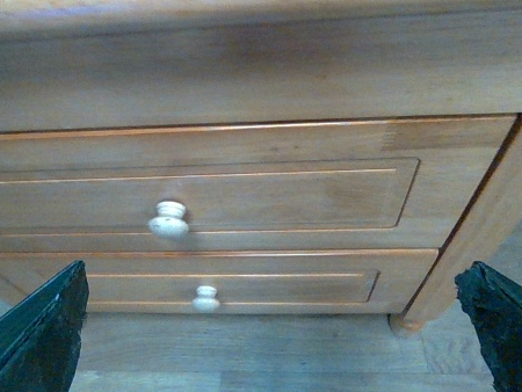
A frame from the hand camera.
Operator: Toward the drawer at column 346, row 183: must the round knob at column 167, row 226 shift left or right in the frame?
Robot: right
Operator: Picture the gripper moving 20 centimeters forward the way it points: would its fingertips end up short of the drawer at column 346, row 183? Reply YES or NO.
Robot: NO
